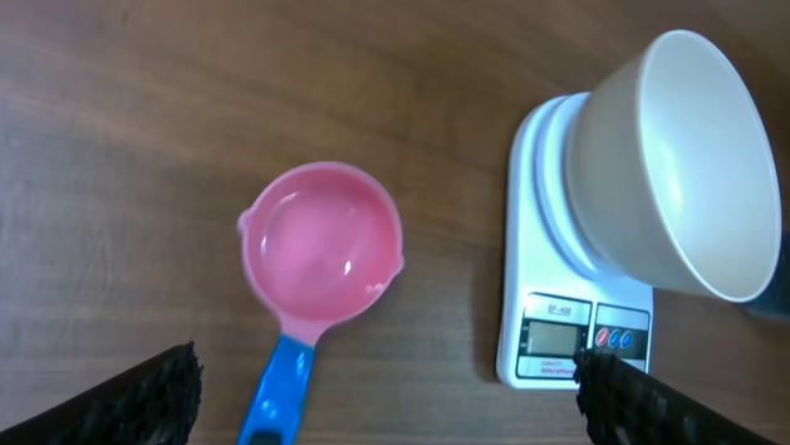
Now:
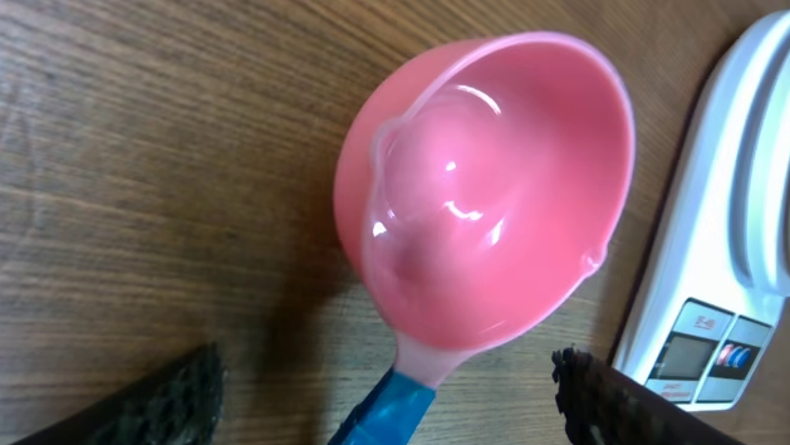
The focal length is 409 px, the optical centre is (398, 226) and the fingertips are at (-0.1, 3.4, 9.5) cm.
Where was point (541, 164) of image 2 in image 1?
[368, 226]
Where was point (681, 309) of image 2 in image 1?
[526, 300]
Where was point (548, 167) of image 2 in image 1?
[373, 228]
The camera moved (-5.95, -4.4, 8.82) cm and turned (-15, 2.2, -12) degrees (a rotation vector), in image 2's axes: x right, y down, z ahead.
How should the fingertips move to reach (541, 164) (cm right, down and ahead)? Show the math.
In image 1: (368, 226)
Lens distortion: small
Corrected for the turn = (368, 226) rotated by (15, -2.2, 12) degrees = (363, 109)
Disparity in x = 363 - 541 = -178 px
Pixels from centre = 363 - 398 = -35 px
Depth = (focal length * move right - pixels from centre * move ahead) / disparity = (409 * (-5.95) - (-35) * 8.82) / (-178) = (-2433.55 - (-308.7)) / (-178) = -2124.85 / (-178) = 11.9 cm
Right of the camera = (x - centre x) * depth / focal length = (541 - 398) * 11.9 / 409 = 4.2 cm
Down from the camera = (y - centre y) * depth / focal length = (164 - 226) * 11.9 / 409 = -1.8 cm
Offset = (right, down, depth) - fingertips = (4.2, -1.8, 11.9) - (-0.1, 3.4, 9.5) = (4.3, -5.2, 2.4) cm
If I closed now, would that point be between the fingertips? no
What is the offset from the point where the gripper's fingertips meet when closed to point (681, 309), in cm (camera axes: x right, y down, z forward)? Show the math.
In image 1: (526, 300)
Lens distortion: small
Corrected for the turn = (526, 300) rotated by (15, -2.2, 12) degrees = (500, 215)
Disparity in x = 500 - 681 = -181 px
Pixels from centre = 500 - 398 = 102 px
Depth = (focal length * move right - pixels from centre * move ahead) / disparity = (409 * (-5.95) - 102 * 8.82) / (-181) = (-2433.55 - 899.64) / (-181) = -3333.19 / (-181) = 18.4 cm
Right of the camera ~ 12.9 cm
Down from the camera ~ 3.8 cm
Offset = (right, down, depth) - fingertips = (12.9, 3.8, 18.4) - (-0.1, 3.4, 9.5) = (13.0, 0.4, 8.9) cm
If I closed now, would that point be between the fingertips? no
